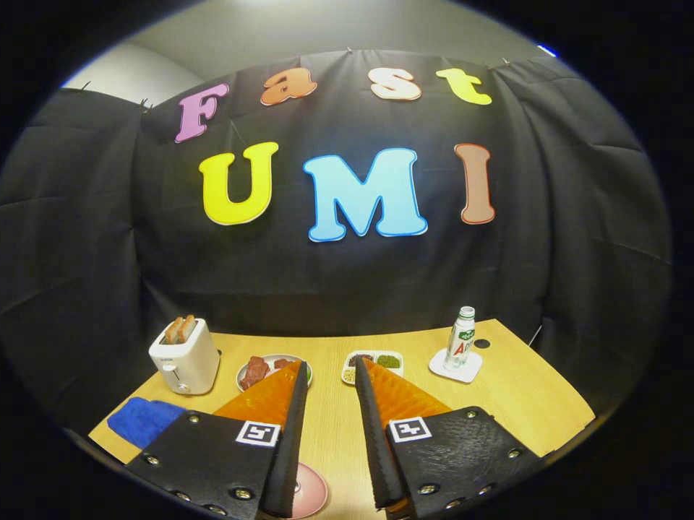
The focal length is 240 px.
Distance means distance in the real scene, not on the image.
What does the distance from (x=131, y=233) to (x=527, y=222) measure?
1747mm

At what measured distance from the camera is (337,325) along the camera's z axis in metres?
0.814

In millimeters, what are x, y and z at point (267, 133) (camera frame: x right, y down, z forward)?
(-276, -534, 712)

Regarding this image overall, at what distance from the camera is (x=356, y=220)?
0.755 metres

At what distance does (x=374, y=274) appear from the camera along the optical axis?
787 mm

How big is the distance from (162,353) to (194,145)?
2.910 feet

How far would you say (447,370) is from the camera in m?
0.534

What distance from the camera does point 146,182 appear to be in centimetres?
73.4

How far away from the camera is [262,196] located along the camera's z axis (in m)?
0.746

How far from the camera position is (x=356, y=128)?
70.7 centimetres

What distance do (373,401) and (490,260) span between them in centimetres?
88.1

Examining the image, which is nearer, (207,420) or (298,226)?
(207,420)

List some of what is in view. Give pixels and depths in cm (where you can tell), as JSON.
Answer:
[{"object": "white toaster", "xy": [184, 356], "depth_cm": 40.6}, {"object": "blue cloth", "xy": [144, 420]}, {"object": "bottle", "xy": [461, 336], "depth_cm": 52.1}, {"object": "pink round plate", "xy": [311, 495]}, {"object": "white coaster", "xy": [456, 368], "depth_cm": 52.7}, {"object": "wooden table", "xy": [516, 401]}]

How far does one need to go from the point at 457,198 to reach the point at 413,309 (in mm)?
477

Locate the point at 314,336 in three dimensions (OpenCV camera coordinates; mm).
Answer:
(-118, 321, 823)

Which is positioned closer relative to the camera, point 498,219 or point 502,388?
point 502,388

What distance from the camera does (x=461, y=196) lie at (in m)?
0.742
